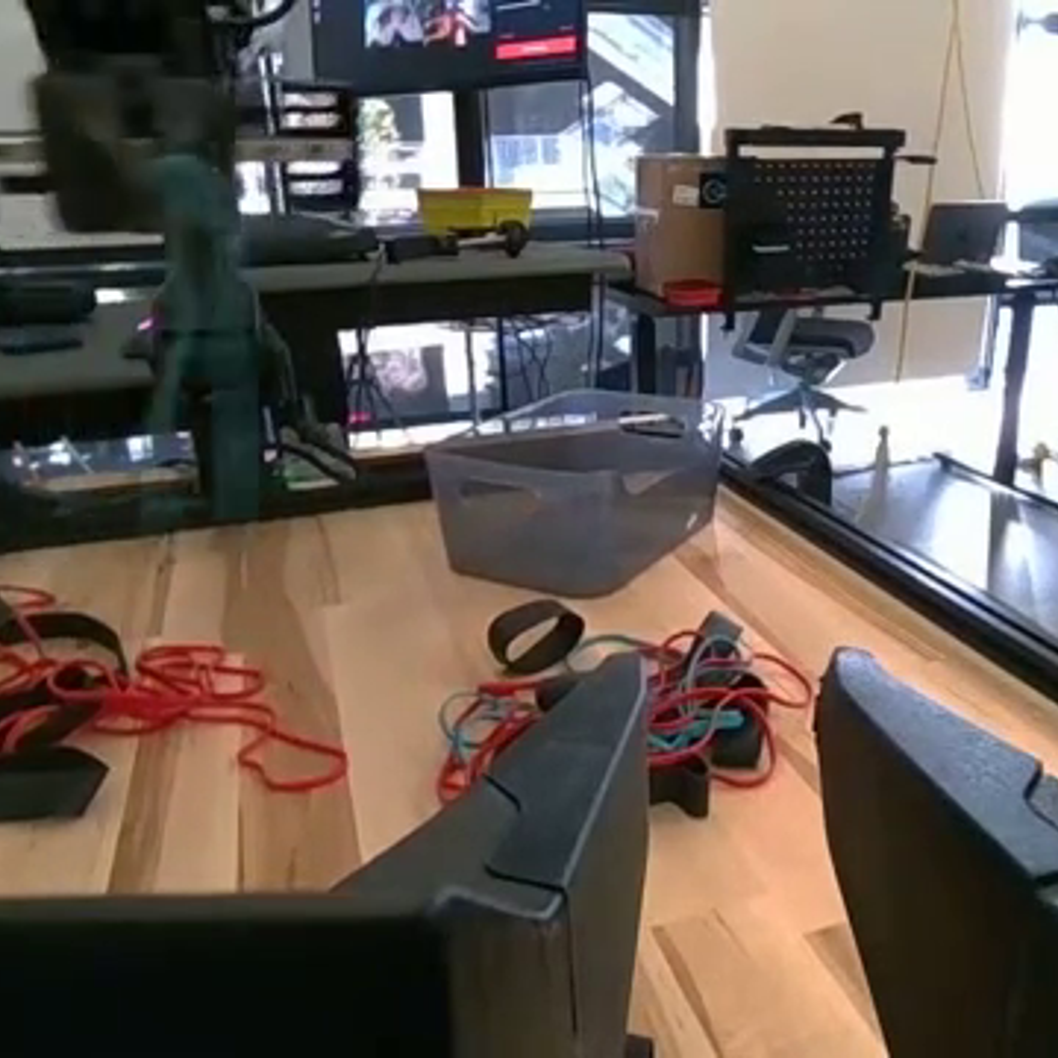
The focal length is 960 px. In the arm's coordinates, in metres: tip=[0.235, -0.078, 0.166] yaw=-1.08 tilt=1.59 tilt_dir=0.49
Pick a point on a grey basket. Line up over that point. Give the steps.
Grey basket: pixel (571, 486)
Spot straight below the gripper: below the picture
Offset right in the picture ≈ -0.059 m
Offset up in the picture ≈ 0.426 m
Picture right, in the arm's axes = (cos(yaw), sin(yaw)) = (cos(-1.08), sin(-1.08)) = (0.471, -0.882)
Picture up, in the arm's axes = (-sin(yaw), cos(yaw)) = (0.882, 0.471)
Move = offset right × picture right + offset up × picture up = -0.059 × (0.471, -0.882) + 0.426 × (0.882, 0.471) = (0.348, 0.253) m
Goal = tip + move = (0.235, -0.078) + (0.348, 0.253) = (0.583, 0.175) m
Length of the move = √(0.348² + 0.253²) = 0.430 m
Lined up to begin with (within 0.02 m)? 0.430 ≥ 0.02, so no
